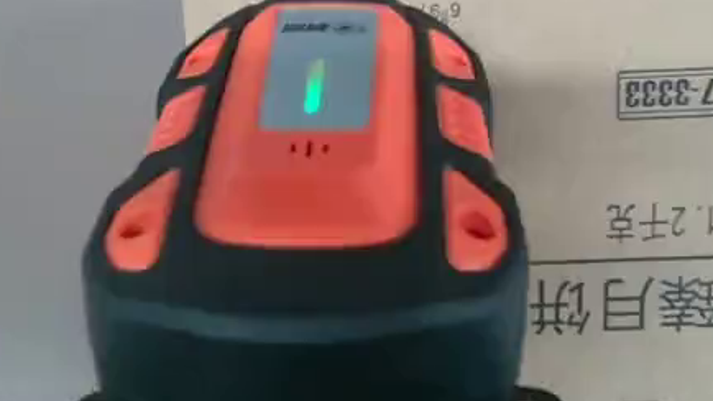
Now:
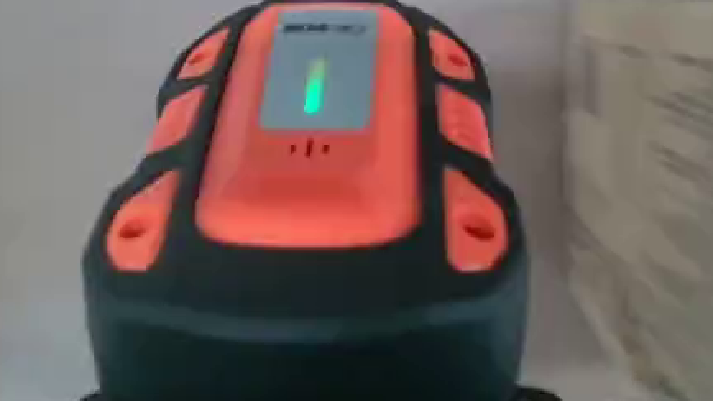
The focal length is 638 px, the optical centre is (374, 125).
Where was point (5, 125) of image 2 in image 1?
out of view
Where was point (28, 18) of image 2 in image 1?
out of view
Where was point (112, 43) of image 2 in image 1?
out of view
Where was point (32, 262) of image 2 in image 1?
out of view
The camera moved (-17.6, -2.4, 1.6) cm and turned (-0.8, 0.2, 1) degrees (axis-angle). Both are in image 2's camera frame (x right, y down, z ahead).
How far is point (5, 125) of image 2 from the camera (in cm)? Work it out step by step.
Match in image 1: out of view, so can't triangulate
Estimated depth: about 42.4 cm
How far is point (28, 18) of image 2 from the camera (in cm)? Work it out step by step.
Match in image 1: out of view, so can't triangulate
Estimated depth: about 40.8 cm
